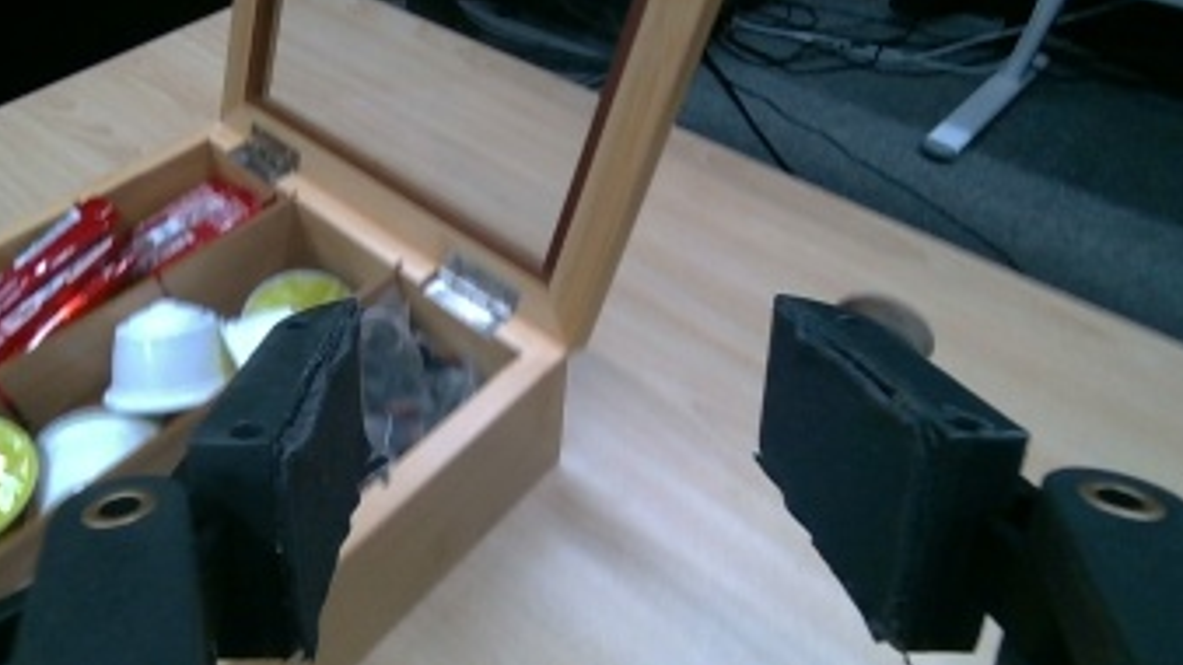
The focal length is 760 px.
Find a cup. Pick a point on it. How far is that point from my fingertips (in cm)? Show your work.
Where the fingertips would meet: pixel (559, 341), depth ≈ 11.2 cm
Cup: pixel (169, 376), depth ≈ 28.5 cm
Forward = object depth − fingertip depth = 28.5 − 11.2 = 17.3 cm
Right of the fingertips ≈ -13.2 cm
Down from the fingertips ≈ 2.3 cm
Total distance = √(forward² + right² + down²) = √(17.3² + (-13.2)² + 2.3²) = 21.9 cm
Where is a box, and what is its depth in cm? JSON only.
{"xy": [456, 197], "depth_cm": 31.4}
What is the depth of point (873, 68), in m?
1.774
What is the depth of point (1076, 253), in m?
1.340
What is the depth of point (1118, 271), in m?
1.308
